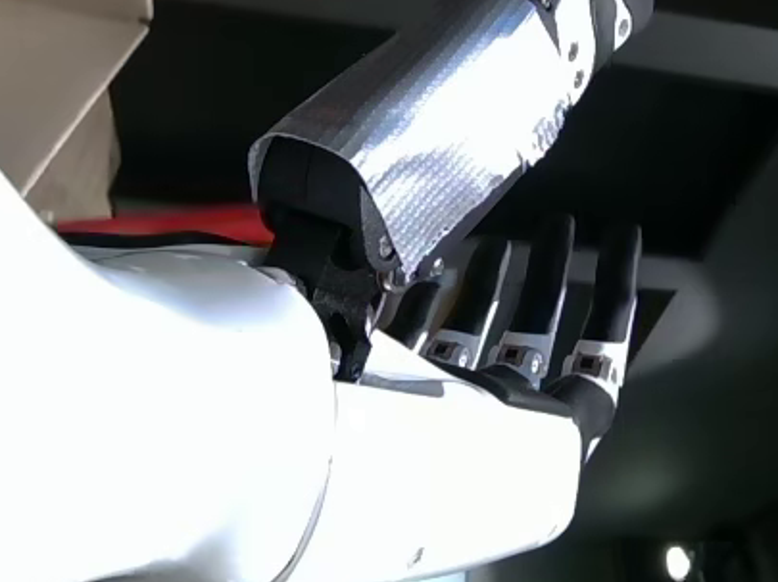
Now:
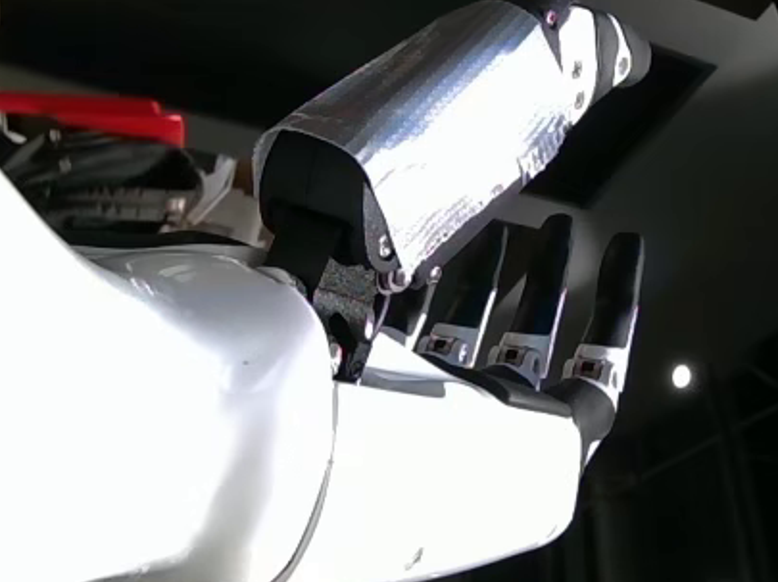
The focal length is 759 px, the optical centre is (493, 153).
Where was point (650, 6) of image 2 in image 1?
[726, 45]
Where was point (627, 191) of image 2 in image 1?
[738, 236]
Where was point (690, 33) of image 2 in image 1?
[776, 65]
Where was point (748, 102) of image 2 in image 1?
out of view
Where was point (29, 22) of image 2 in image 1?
[145, 155]
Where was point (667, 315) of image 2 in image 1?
out of view
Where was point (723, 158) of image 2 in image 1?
out of view
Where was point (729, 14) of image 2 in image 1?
out of view
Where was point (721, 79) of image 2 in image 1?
out of view
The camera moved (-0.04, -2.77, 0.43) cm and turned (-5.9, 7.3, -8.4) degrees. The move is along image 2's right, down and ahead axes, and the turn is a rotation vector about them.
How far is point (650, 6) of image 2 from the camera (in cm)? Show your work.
Match in image 1: (726, 45)
Lens distortion: small
With the camera's turn undone = (726, 45) rotated by (5.9, -7.3, 8.4) degrees = (646, -3)
Disparity in y = -3 − 6 = -9 px, too small to triangulate
Depth ≈ 254.6 cm
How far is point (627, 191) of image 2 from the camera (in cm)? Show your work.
Match in image 1: (738, 236)
Lens distortion: small
With the camera's turn undone = (738, 236) rotated by (5.9, -7.3, 8.4) degrees = (625, 183)
Disparity in y = 183 − 191 = -8 px, too small to triangulate
Depth ≈ 334.9 cm
